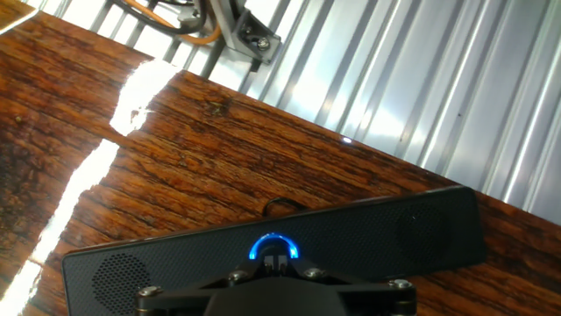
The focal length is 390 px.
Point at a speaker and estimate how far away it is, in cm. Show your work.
Position in the image: (377, 240)
Endpoints: (64, 288), (479, 223)
Span in the image = √((479 - 64)² + (288 - 223)²) = 420 px
True span ≈ 31.2 cm
Depth = focal length · true span / span in the image = 390 · 31.2 / 420 = 29.0 cm
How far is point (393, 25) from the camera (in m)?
0.390
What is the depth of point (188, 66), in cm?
38.5
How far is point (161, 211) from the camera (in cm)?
36.2
